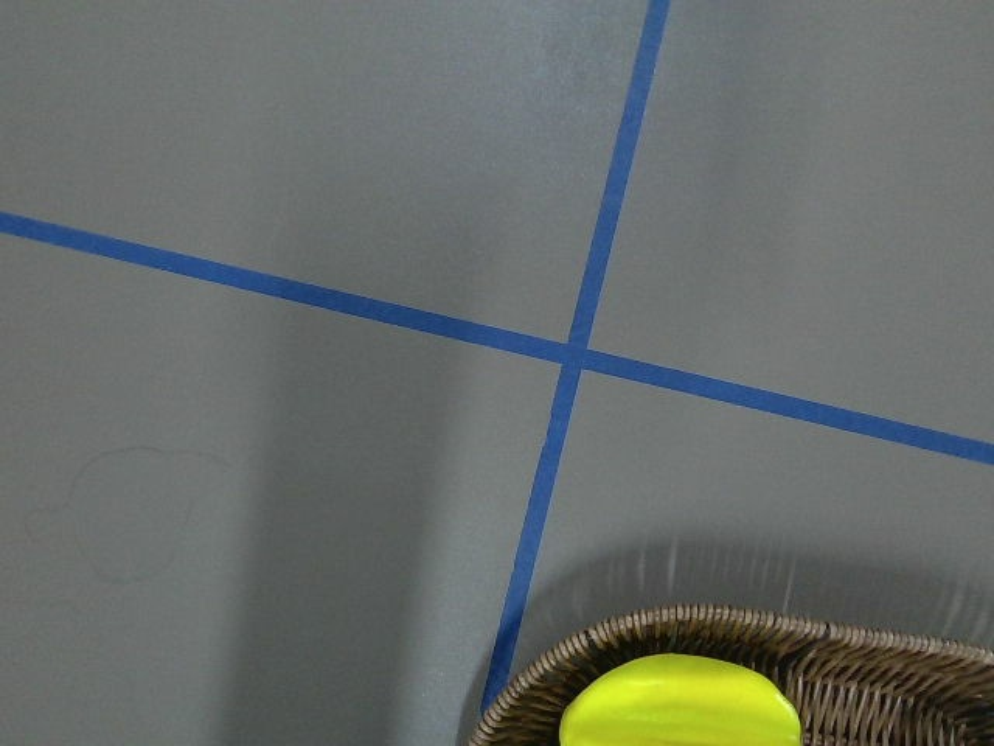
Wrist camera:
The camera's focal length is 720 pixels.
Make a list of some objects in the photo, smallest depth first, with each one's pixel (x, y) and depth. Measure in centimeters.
1. yellow plastic object: [660, 700], 29.9 cm
2. brown wicker basket: [848, 686], 33.7 cm

